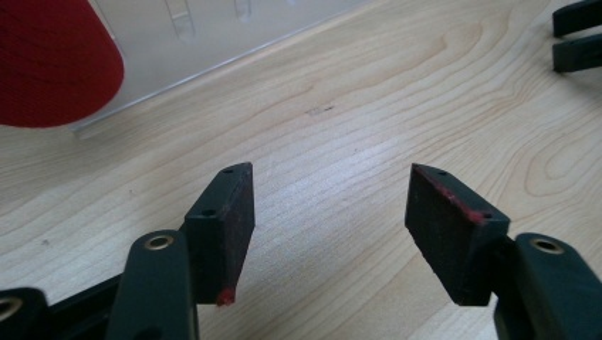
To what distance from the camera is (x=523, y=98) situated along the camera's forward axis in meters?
0.29

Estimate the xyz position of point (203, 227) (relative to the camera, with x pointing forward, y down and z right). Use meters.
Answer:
(0.076, 0.014, -0.024)

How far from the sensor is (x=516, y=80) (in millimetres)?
297

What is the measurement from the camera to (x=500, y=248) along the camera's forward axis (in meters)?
0.07

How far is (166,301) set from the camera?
0.181 ft

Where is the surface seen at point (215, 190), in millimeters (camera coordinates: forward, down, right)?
(90, 6, -25)

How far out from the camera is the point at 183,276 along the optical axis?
6.1 centimetres

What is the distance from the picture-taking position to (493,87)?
0.29 metres

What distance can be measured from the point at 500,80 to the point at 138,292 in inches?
13.54

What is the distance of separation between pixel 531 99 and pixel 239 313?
31.1 centimetres

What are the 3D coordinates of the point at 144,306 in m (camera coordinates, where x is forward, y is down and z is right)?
(0.054, 0.024, -0.028)

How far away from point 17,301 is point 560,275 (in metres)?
0.10

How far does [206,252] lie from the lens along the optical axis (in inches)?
3.07

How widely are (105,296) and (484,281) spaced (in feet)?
0.30

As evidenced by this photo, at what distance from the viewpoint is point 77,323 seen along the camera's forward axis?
0.06m

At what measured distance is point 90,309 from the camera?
6.6 centimetres
